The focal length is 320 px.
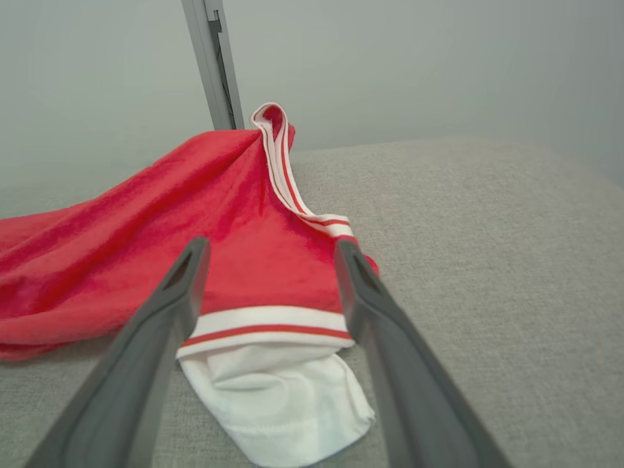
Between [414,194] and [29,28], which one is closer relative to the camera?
[414,194]

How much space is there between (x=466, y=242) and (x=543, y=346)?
85 millimetres

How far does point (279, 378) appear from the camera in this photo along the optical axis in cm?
16.2

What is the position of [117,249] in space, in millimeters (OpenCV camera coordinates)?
(-152, 12, 234)

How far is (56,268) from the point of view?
20.6 cm

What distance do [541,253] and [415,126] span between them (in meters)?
0.49

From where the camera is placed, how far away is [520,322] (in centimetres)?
19.6

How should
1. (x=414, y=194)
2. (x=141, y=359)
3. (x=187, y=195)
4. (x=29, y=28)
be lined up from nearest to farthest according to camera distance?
(x=141, y=359)
(x=187, y=195)
(x=414, y=194)
(x=29, y=28)

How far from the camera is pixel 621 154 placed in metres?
0.72

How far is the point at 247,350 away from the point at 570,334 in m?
0.18

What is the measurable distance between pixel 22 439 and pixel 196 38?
0.61m

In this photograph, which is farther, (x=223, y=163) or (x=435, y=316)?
(x=223, y=163)

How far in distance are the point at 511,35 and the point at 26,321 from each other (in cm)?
75.8

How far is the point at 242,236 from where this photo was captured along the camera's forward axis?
25.3 cm

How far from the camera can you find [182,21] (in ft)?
1.70

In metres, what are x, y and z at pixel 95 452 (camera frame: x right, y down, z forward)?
(-0.035, 0.036, 0.048)

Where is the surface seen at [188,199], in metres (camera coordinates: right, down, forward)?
(-0.107, -0.031, 0.268)

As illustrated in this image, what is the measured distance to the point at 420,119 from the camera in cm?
65.6

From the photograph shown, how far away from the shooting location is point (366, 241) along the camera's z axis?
24.9cm

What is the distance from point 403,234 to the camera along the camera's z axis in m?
0.26

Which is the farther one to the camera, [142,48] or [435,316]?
[142,48]

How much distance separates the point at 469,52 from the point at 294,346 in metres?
0.63

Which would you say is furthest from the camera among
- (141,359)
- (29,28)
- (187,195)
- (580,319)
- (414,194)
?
(29,28)
